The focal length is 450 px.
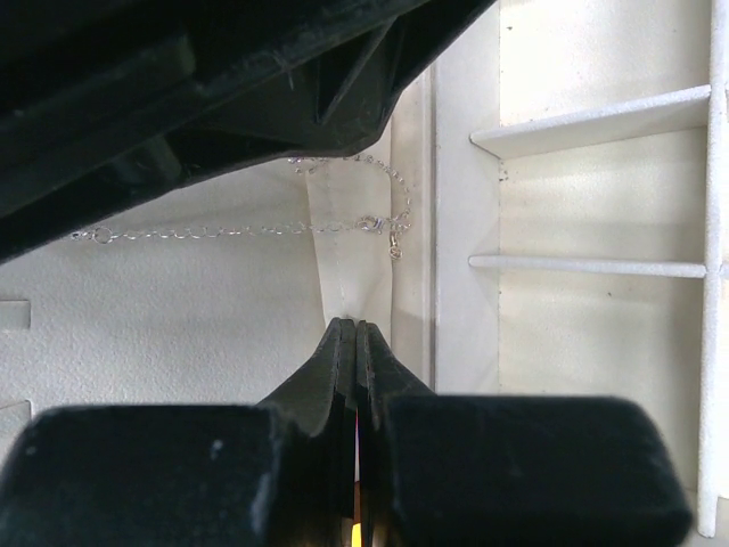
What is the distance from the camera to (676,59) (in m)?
0.168

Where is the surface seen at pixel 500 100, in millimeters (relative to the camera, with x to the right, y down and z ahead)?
(63, -82, 209)

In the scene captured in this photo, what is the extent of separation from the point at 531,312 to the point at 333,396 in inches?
5.57

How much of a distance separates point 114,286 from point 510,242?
16.0 centimetres

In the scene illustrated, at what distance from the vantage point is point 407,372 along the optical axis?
99 mm

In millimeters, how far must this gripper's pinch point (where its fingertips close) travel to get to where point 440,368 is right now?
41

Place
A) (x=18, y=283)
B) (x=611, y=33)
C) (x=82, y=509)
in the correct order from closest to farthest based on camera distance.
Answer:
(x=82, y=509) → (x=18, y=283) → (x=611, y=33)

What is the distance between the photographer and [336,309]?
0.167m

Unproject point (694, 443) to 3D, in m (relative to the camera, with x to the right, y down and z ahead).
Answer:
(0.121, 0.062, 0.162)

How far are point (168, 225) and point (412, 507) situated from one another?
0.420ft

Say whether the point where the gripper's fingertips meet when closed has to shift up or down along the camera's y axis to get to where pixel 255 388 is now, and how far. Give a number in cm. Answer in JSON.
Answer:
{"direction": "down", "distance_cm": 2.1}

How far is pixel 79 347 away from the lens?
0.123 m

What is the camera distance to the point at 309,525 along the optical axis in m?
0.051

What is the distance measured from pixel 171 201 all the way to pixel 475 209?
12.0 cm

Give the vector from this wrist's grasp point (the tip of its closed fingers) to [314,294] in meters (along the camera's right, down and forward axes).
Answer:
(-0.016, -0.011, 0.020)

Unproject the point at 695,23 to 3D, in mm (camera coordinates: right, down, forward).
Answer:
(122, -93, 164)

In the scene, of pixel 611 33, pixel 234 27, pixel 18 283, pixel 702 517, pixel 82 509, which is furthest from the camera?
pixel 611 33

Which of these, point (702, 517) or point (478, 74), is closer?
point (702, 517)

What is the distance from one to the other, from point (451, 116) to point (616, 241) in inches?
3.28

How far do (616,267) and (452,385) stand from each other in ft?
0.262

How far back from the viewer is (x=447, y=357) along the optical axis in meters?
0.174

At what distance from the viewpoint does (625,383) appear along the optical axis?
0.582 ft

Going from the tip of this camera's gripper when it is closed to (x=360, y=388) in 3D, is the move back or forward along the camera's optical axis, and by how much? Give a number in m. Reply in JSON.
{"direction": "back", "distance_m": 0.059}

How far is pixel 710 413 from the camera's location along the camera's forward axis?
155mm

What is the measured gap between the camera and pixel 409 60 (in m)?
0.098

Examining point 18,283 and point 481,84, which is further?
point 481,84
